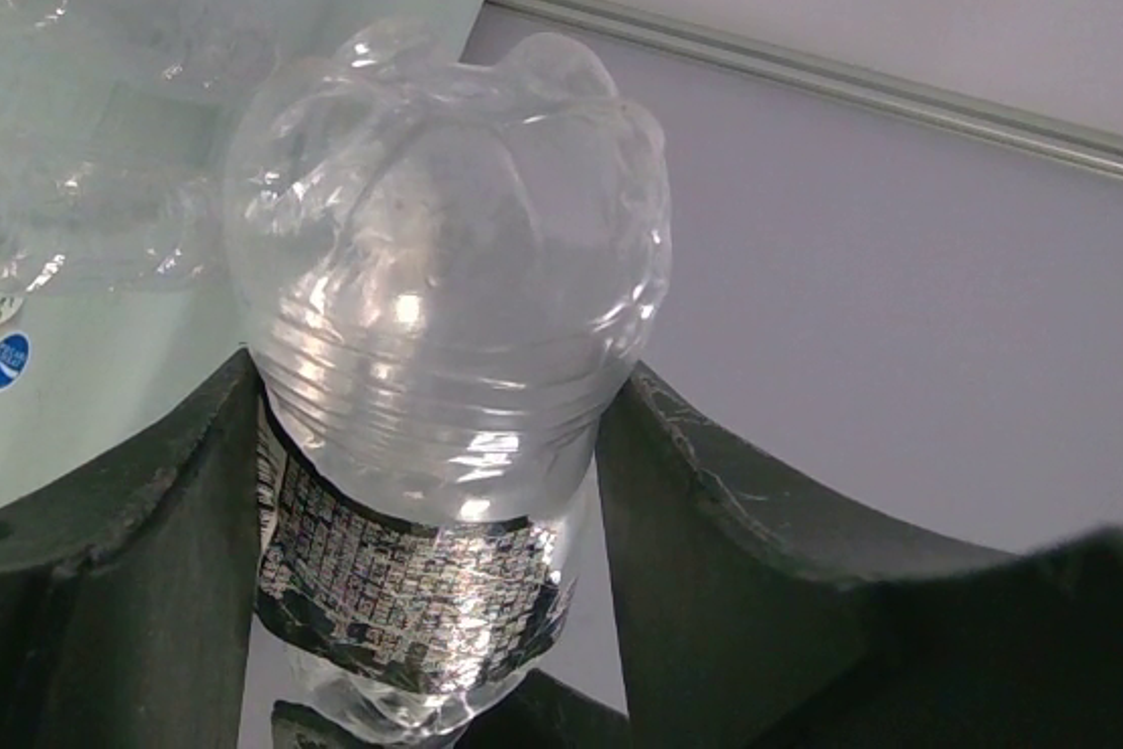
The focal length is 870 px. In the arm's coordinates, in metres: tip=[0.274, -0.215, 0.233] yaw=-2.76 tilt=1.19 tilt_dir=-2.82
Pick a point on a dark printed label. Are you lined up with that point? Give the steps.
Dark printed label: at (427, 606)
Going straight down, the gripper lands: left of the image
Offset right in the image ≈ -0.037 m, ignoring height (the point only appears right of the landing spot because of the viewpoint)
Offset up in the image ≈ -0.003 m
Image right, in the arm's axes = (cos(yaw), sin(yaw)) = (cos(-2.76), sin(-2.76)) = (-0.928, -0.372)
Image up, in the arm's axes = (-sin(yaw), cos(yaw)) = (0.372, -0.928)
Move = offset right × image right + offset up × image up = -0.037 × (-0.928, -0.372) + (-0.003) × (0.372, -0.928) = (0.033, 0.017) m
Goal = tip + move = (0.274, -0.215) + (0.033, 0.017) = (0.307, -0.198) m
Distance to move = √(0.033² + 0.017²) = 0.037 m
Lined up (within 0.02 m)? 0.037 ≥ 0.02, so no
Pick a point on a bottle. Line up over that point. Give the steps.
Bottle: at (446, 191)
Going straight down, the gripper lands: left of the image
Offset right in the image ≈ -0.003 m
Offset up in the image ≈ 0.050 m
Image right, in the arm's axes = (cos(yaw), sin(yaw)) = (cos(-2.76), sin(-2.76)) = (-0.928, -0.372)
Image up, in the arm's axes = (-sin(yaw), cos(yaw)) = (0.372, -0.928)
Move = offset right × image right + offset up × image up = -0.003 × (-0.928, -0.372) + 0.050 × (0.372, -0.928) = (0.021, -0.045) m
Goal = tip + move = (0.274, -0.215) + (0.021, -0.045) = (0.295, -0.260) m
Distance to move = √(0.021² + (-0.045)²) = 0.050 m
Lined up already (within 0.02 m)? 0.050 ≥ 0.02, so no
